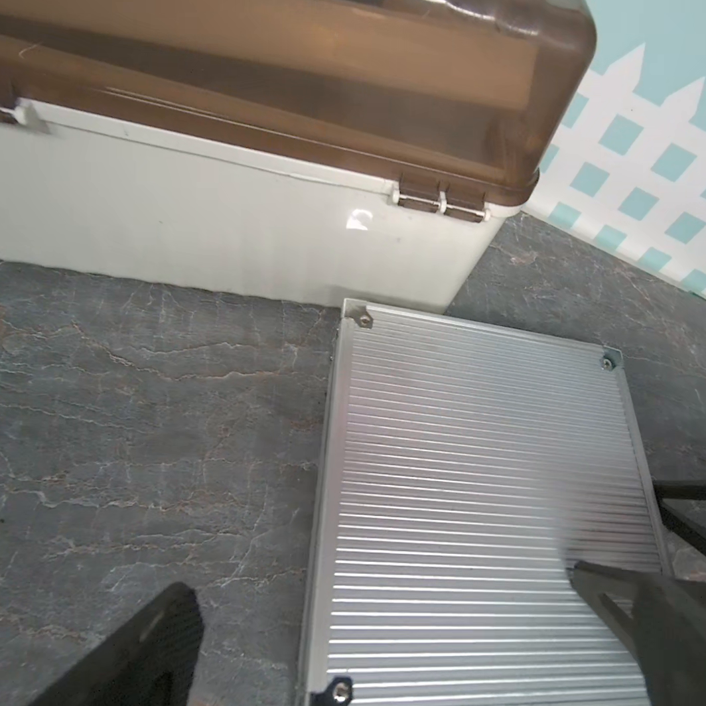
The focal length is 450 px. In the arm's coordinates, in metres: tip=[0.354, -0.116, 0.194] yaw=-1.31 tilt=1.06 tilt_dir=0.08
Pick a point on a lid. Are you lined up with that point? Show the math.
Lid: pixel (411, 76)
Going straight down, the gripper lands at: (327, 633)
Gap right in the picture ≈ -0.002 m
Gap up in the picture ≈ 0.195 m
Picture right, in the arm's axes = (cos(yaw), sin(yaw)) = (cos(-1.31), sin(-1.31)) = (0.258, -0.966)
Picture up, in the arm's axes = (-sin(yaw), cos(yaw)) = (0.966, 0.258)
Move = gap right × picture right + gap up × picture up = -0.002 × (0.258, -0.966) + 0.195 × (0.966, 0.258) = (0.188, 0.052) m
Goal = tip + move = (0.354, -0.116) + (0.188, 0.052) = (0.542, -0.064) m
Length of the move = √(0.188² + 0.052²) = 0.195 m
Lined up (within 0.02 m)? 0.195 ≥ 0.02, so no
